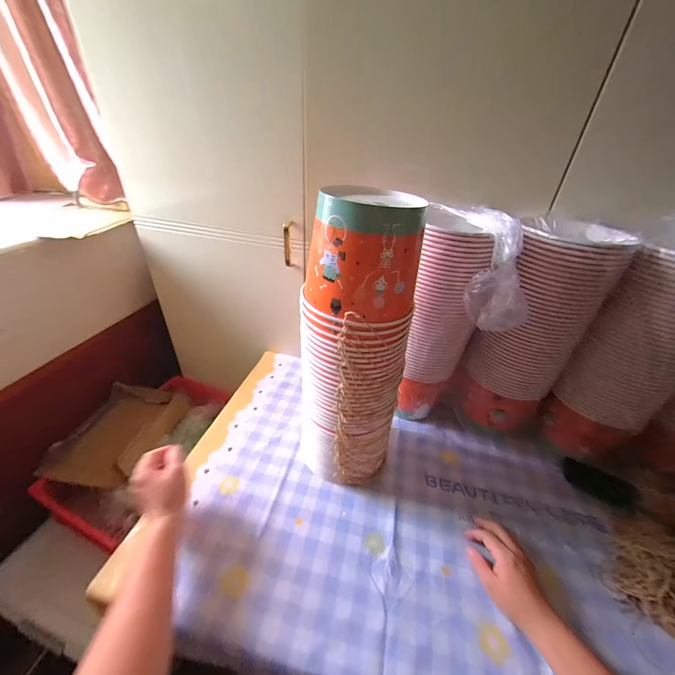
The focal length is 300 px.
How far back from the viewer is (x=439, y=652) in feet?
1.237

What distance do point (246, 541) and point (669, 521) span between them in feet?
2.400

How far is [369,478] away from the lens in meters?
0.569

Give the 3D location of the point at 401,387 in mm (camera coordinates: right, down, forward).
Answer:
(142, 110, 659)

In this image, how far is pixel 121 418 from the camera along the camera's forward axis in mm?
932

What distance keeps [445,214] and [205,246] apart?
0.674m

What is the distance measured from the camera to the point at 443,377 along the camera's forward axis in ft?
2.092

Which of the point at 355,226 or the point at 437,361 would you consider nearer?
the point at 355,226

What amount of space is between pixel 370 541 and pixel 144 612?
1.011 feet

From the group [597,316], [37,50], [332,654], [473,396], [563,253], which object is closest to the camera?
[332,654]

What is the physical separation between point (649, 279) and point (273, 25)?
754 mm

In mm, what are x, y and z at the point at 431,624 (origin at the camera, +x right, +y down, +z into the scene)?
(126, 382, 398)

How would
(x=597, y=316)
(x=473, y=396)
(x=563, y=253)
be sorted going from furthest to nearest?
(x=473, y=396) → (x=597, y=316) → (x=563, y=253)

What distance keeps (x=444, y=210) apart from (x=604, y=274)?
268 millimetres

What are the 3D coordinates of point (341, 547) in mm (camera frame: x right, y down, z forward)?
(7, 330, 469)

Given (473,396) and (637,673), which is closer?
(637,673)

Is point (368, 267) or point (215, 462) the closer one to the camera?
point (368, 267)

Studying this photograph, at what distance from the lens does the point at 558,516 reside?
1.855 feet

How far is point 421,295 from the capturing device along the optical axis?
511 millimetres

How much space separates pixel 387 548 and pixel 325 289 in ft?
1.368

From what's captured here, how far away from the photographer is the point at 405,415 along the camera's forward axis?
69.0cm

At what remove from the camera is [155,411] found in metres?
0.987

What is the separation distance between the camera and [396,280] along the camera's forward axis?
0.352m
